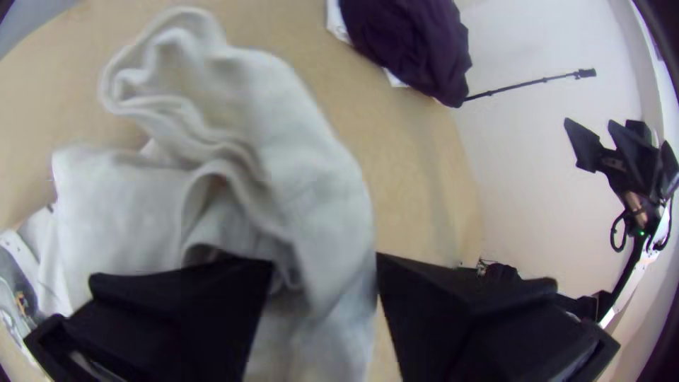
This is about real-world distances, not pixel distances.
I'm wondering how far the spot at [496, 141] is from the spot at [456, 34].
roughly 125.1 cm
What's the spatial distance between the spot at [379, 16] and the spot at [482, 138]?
Around 143.9 cm, point to point.
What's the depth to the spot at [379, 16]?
Maybe 24.1 cm.
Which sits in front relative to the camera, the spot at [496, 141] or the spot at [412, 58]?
The spot at [412, 58].
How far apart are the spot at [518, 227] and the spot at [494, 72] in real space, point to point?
Around 100.7 cm.
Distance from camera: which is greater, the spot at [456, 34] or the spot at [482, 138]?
the spot at [482, 138]
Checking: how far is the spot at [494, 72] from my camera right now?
The depth is 114.1 cm.
